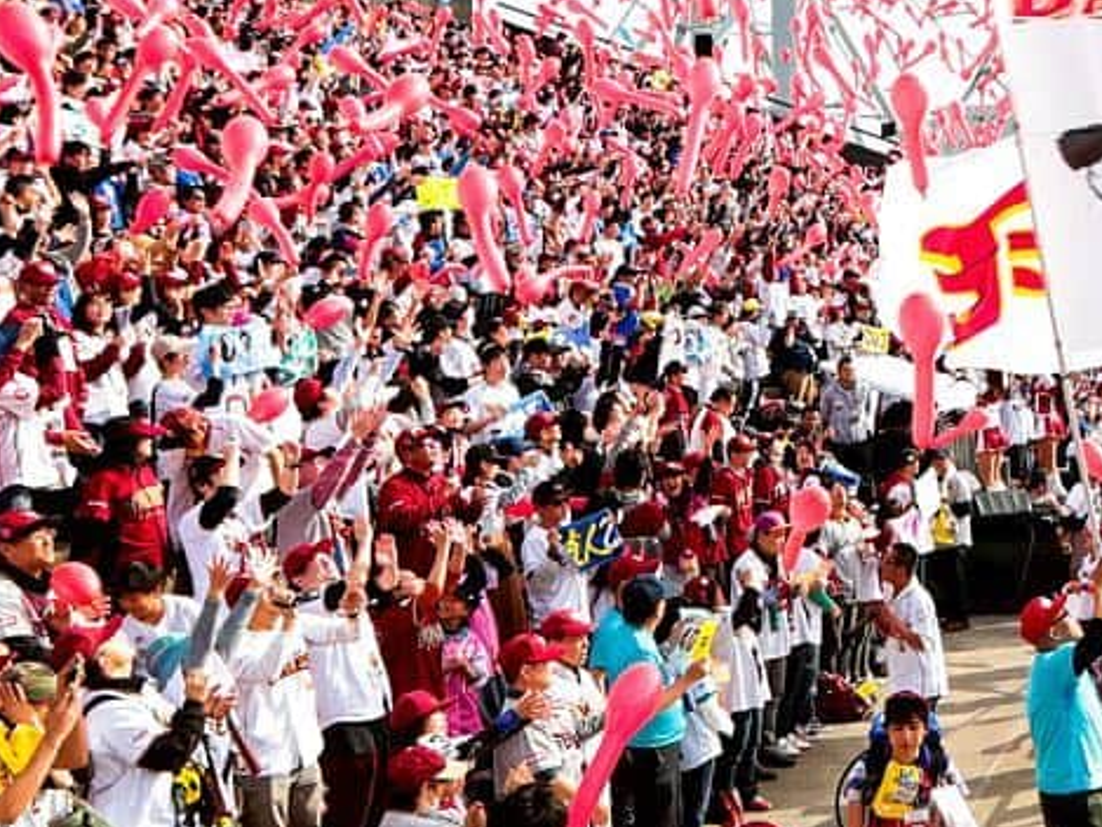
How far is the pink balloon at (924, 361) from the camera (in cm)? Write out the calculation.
Edge pixels: (919, 292), (919, 449)
Physical size ≈ 37.4 cm
Apparent size = 449 − 292 = 157 px
Focal length ≈ 2260 px
Depth = focal length × physical size / apparent size = 2260 × 37.4 / 157 = 538.4 cm
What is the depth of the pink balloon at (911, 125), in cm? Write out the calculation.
Edge pixels: (905, 73), (922, 192)
Physical size ≈ 33.7 cm
Apparent size = √((922 − 905)² + (192 − 73)²) = 120 px
Depth = focal length × physical size / apparent size = 2260 × 33.7 / 120 = 634.7 cm
